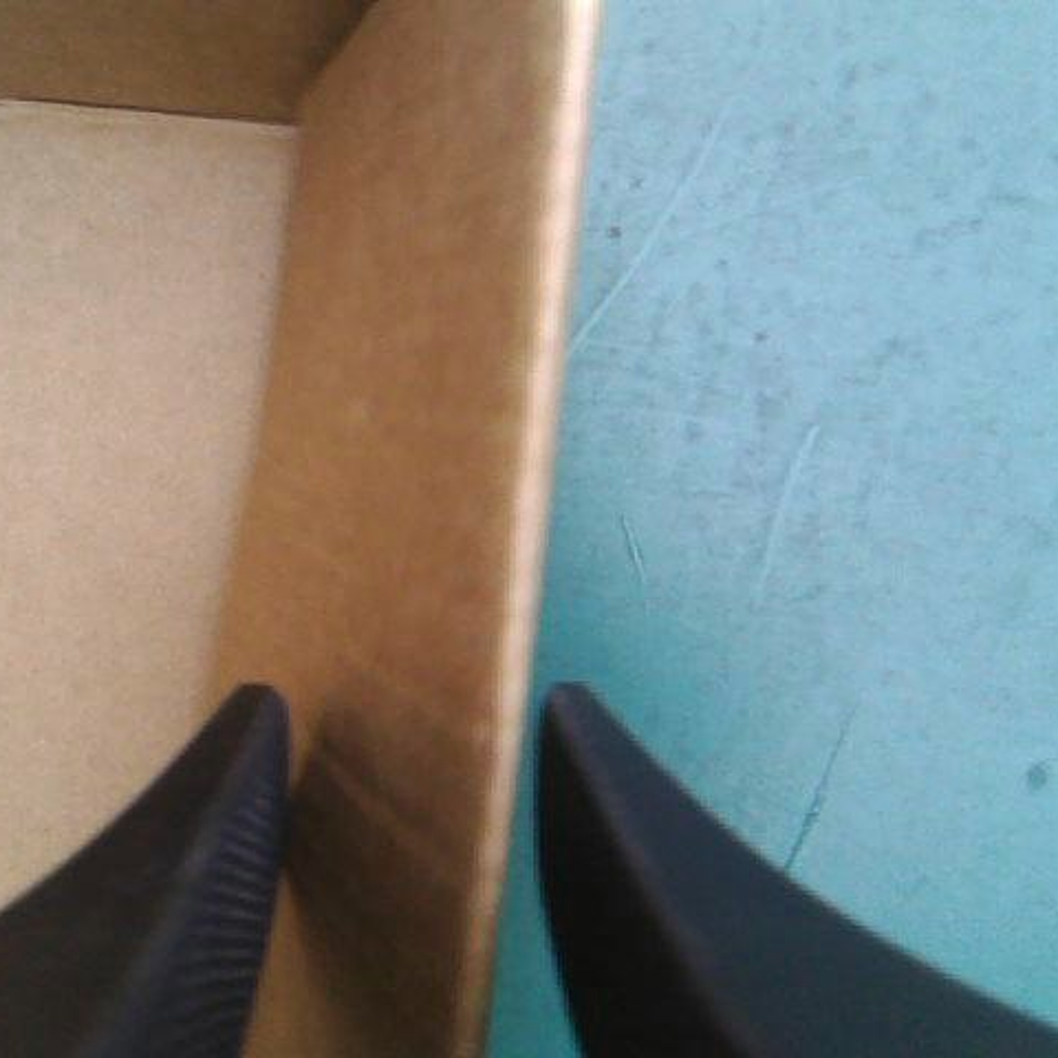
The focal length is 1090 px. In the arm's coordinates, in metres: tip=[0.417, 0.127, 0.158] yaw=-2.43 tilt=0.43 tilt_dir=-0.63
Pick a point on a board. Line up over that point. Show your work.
Board: at (860, 441)
Where the gripper would land: (440, 679)
Offset right in the image ~ 0.072 m
Offset up in the image ~ 0.044 m
Image right, in the arm's axes = (cos(yaw), sin(yaw)) = (cos(-2.43), sin(-2.43)) = (-0.757, -0.653)
Image up, in the arm's axes = (-sin(yaw), cos(yaw)) = (0.653, -0.757)
Move = offset right * image right + offset up * image up = 0.072 * (-0.757, -0.653) + 0.044 * (0.653, -0.757) = (-0.026, -0.080) m
Goal = tip + move = (0.417, 0.127) + (-0.026, -0.080) = (0.391, 0.047) m
Length of the move = sqrt((-0.026)**2 + (-0.080)**2) = 0.084 m
Lined up to begin with (within 0.02 m)? 0.084 >= 0.02, so no
